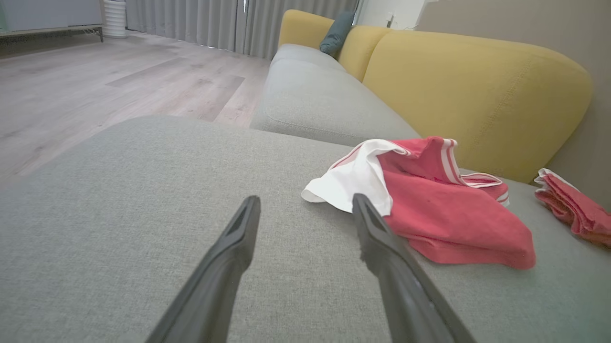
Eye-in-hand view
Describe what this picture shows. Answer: A gripper's two fingers point over a sofa with a crumpled piece of fabric on its seat and another folded piece off to the right.
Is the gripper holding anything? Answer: No, it appears to be empty.
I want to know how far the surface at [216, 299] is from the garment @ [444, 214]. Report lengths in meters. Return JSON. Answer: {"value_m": 0.254}
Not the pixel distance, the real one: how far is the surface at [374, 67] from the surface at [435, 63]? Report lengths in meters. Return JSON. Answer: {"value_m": 0.612}
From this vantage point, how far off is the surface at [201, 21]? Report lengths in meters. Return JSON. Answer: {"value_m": 3.110}
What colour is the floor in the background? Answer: Light greyish brown
